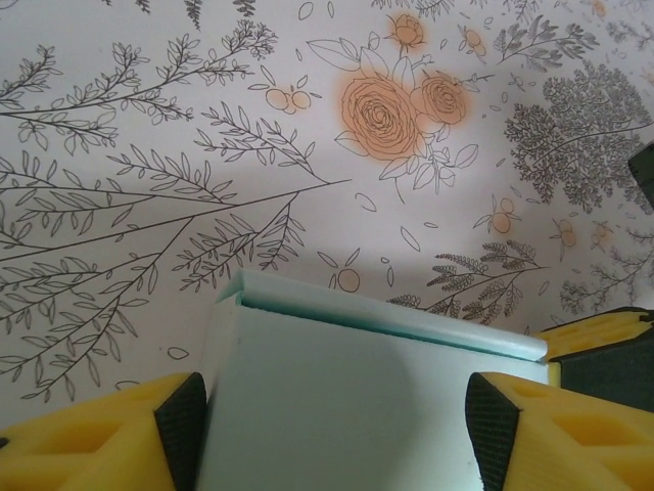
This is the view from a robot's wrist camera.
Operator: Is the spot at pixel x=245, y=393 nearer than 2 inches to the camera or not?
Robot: No.
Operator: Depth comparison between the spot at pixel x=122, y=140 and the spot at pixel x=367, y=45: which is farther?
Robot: the spot at pixel x=367, y=45
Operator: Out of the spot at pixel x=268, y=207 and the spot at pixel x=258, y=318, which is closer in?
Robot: Pretty sure it's the spot at pixel x=258, y=318.
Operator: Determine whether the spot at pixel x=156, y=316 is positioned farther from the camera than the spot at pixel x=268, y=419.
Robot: Yes.
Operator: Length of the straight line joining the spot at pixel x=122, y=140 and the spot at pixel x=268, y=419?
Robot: About 4.0 inches, straight-line.
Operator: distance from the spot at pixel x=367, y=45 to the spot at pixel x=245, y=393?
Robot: Around 6.5 inches.
